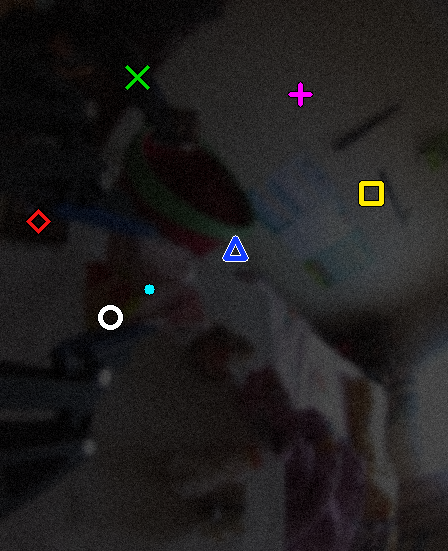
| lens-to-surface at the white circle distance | 10.5 cm |
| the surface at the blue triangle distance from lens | 199.0 cm |
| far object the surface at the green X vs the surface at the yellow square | The surface at the yellow square |
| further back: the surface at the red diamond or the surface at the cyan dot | The surface at the red diamond |
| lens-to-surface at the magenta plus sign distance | 109.1 cm |
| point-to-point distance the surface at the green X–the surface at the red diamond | 16.6 cm |
